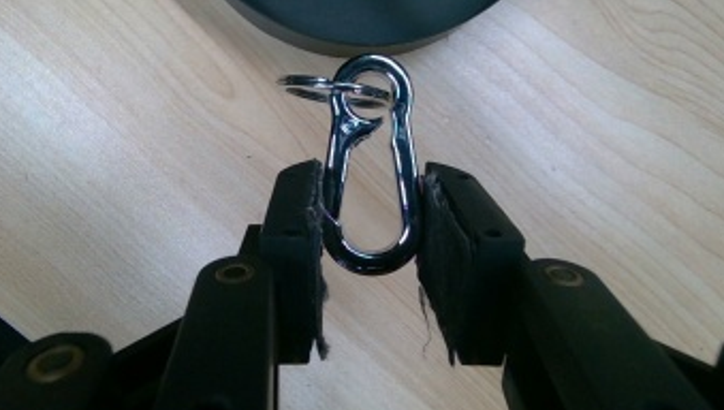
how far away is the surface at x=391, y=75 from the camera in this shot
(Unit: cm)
Approximately 8.6 centimeters.
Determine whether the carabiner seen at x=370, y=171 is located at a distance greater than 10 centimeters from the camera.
yes
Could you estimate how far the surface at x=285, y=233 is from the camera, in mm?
Maybe 74 millimeters.
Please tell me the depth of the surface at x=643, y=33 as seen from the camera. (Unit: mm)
206 millimeters or so.
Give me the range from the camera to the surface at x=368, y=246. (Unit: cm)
Maybe 20.4 centimeters.
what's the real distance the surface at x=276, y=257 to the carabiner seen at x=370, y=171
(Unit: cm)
Just about 13.0 centimeters.
